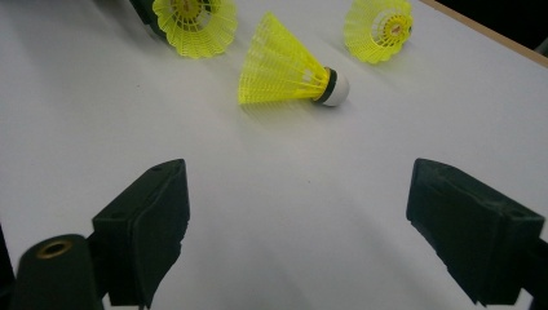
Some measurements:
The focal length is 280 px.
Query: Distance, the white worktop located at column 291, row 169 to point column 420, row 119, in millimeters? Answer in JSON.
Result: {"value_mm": 130}
